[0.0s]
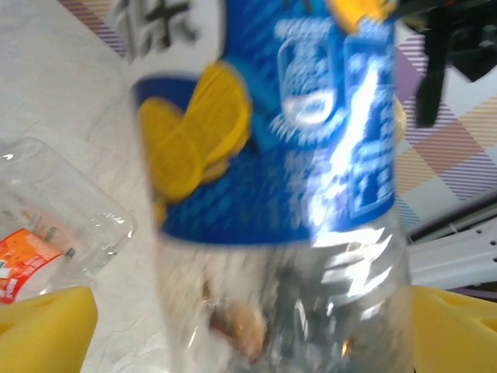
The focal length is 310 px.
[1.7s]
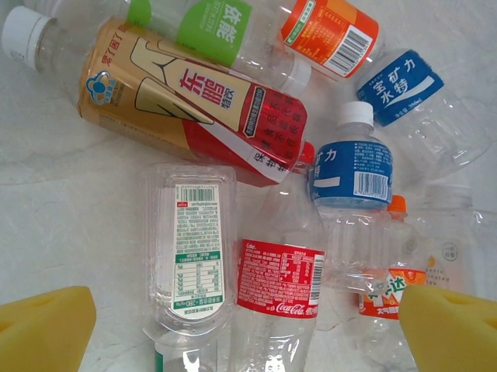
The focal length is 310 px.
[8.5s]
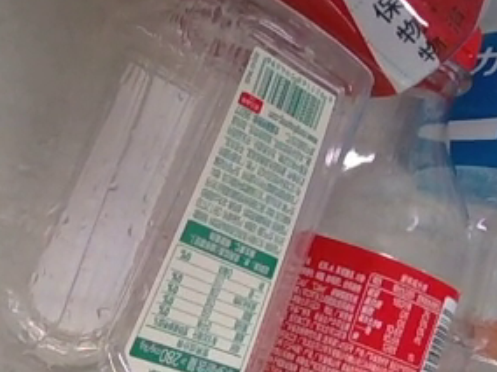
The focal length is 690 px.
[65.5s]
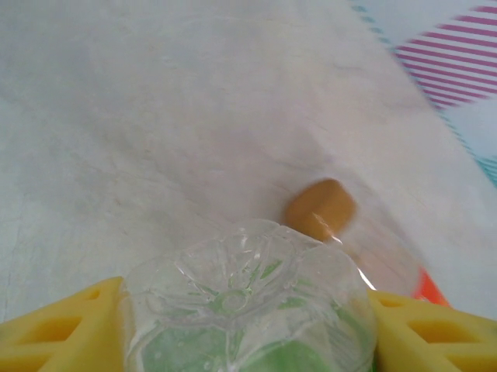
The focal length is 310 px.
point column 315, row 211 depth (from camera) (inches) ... 6.5
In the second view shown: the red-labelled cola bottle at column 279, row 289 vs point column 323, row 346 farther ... point column 323, row 346
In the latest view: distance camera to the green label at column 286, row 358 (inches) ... 2.6
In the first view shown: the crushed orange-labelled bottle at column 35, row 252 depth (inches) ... 10.4
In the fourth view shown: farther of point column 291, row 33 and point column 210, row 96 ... point column 291, row 33
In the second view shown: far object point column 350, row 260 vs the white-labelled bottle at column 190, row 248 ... point column 350, row 260
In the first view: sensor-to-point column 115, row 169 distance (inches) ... 16.9
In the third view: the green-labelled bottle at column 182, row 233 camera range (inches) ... 5.6
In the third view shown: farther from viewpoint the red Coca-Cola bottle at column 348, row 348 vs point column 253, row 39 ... red Coca-Cola bottle at column 348, row 348
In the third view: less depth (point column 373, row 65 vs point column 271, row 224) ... point column 271, row 224
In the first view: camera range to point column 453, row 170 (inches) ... 23.6
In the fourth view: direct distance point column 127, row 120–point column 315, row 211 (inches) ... 4.3
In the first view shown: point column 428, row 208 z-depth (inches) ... 26.3
